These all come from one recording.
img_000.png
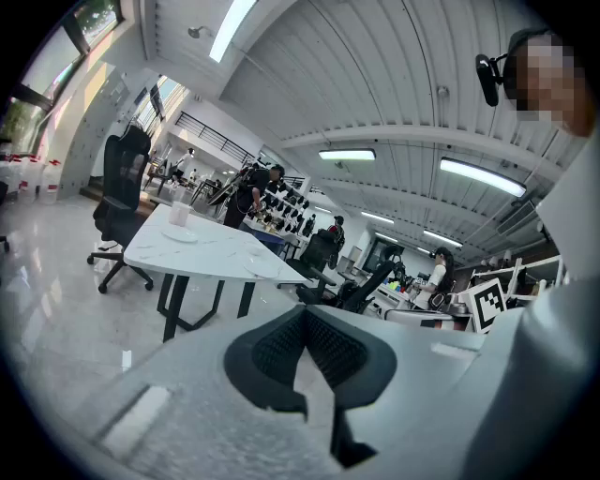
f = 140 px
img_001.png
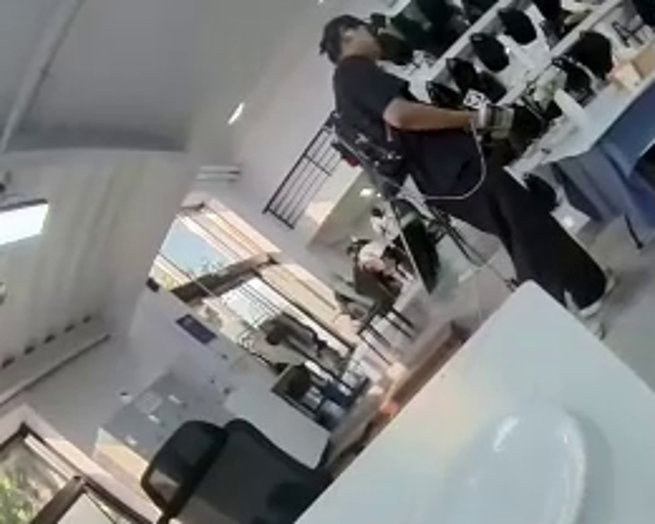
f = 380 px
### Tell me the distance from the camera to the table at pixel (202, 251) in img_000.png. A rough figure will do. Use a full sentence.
The table at pixel (202, 251) in img_000.png lies at roughly 0.4 meters from the camera.

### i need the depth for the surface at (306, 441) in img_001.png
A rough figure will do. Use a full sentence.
The z-distance from the camera to the surface at (306, 441) in img_001.png is 3.4 meters.

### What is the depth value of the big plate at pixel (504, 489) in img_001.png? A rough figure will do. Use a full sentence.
The big plate at pixel (504, 489) in img_001.png appears at a camera distance of 0.2 meters.

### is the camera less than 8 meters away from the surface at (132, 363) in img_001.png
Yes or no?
yes

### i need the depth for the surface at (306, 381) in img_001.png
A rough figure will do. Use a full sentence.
The camera is separated from the surface at (306, 381) in img_001.png by 4.6 meters.

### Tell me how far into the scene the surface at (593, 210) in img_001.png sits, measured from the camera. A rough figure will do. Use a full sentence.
The range from the camera to the surface at (593, 210) in img_001.png is 1.5 meters.

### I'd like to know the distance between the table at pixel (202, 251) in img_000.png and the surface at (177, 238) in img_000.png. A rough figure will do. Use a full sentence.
The table at pixel (202, 251) in img_000.png and the surface at (177, 238) in img_000.png sit about 0.1 meters from each other.

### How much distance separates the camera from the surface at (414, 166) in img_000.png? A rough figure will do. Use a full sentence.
In camera coordinates, the surface at (414, 166) in img_000.png has a depth of 2.0 meters.

